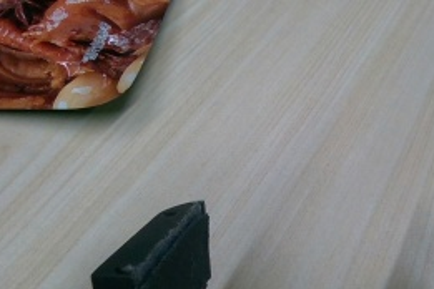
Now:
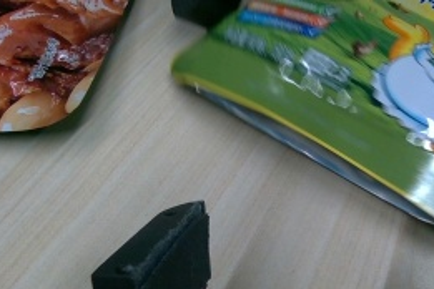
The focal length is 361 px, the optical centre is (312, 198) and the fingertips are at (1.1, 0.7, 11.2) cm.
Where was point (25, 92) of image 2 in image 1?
[79, 72]
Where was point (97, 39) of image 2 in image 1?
[145, 24]
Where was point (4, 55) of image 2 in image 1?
[60, 37]
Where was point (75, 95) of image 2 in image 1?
[126, 76]
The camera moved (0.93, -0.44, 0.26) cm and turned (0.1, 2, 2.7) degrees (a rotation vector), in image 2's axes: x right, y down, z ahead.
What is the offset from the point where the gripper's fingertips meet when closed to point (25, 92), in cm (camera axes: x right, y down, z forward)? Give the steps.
Match in image 1: (79, 72)
Lens distortion: small
Corrected for the turn = (79, 72) rotated by (-0.1, -2, -2.7) degrees = (55, 81)
Disparity in x = 55 − 25 = 30 px
Pixels from centre = 55 − 312 = -257 px
Depth = (focal length × move right − pixels from centre × move ahead) / disparity = (361 × 0.93 − (-257) × 0.26) / 30 = (335.73 − (-66.82)) / 30 = 402.55 / 30 = 13.4 cm
Right of the camera ≈ -10.8 cm
Down from the camera ≈ -4.0 cm
From the fingertips = (right, down, depth) − fingertips = (-10.8, -4.0, 13.4) − (1.1, 0.7, 11.2) = (-11.9, -4.7, 2.2) cm
Is that point where the fingertips would close? no
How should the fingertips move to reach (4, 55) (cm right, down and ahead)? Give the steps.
Match in image 1: (60, 37)
Lens distortion: small
Corrected for the turn = (60, 37) rotated by (-0.1, -2, -2.7) degrees = (33, 46)
Disparity in x = 33 − 4 = 29 px
Pixels from centre = 33 − 312 = -279 px
Depth = (focal length × move right − pixels from centre × move ahead) / disparity = (361 × 0.93 − (-279) × 0.26) / 29 = (335.73 − (-72.54)) / 29 = 408.27 / 29 = 14.1 cm
Right of the camera ≈ -12.2 cm
Down from the camera ≈ -5.6 cm
From the fingertips = (right, down, depth) − fingertips = (-12.2, -5.6, 14.1) − (1.1, 0.7, 11.2) = (-13.3, -6.3, 2.9) cm
Is that point where the fingertips would close? no
